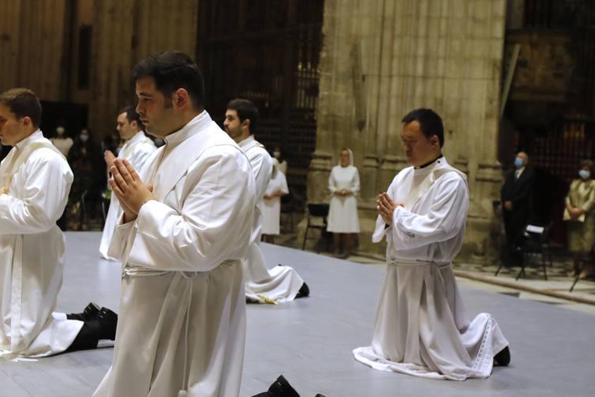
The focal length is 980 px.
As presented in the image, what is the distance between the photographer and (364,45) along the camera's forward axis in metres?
15.2

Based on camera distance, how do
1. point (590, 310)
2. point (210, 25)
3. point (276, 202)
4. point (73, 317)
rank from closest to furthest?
1. point (73, 317)
2. point (590, 310)
3. point (276, 202)
4. point (210, 25)

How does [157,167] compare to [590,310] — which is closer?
[157,167]

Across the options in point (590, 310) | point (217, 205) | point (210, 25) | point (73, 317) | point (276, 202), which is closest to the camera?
point (217, 205)

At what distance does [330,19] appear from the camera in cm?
1573

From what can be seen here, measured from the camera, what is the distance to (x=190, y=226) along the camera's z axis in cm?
391

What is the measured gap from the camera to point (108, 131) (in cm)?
2132

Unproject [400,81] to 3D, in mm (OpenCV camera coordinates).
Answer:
(1537, -1745, 14765)

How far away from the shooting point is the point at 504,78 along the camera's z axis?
1423cm

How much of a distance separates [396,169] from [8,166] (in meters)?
9.15

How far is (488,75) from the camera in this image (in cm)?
1419

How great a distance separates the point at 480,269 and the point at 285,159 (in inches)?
208

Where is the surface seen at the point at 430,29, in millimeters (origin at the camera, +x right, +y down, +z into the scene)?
(1955, -2491, 14618)

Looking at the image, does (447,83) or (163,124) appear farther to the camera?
(447,83)

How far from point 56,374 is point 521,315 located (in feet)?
16.4

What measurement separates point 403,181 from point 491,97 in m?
7.71

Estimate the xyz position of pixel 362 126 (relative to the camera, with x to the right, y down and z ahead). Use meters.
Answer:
(0.99, -1.11, 15.13)

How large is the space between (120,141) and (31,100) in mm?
12441

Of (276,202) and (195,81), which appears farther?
(276,202)

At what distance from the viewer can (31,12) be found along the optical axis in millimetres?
24548

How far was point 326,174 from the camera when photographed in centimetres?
1551

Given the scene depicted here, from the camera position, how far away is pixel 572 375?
685 cm

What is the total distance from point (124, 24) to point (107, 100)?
174 centimetres
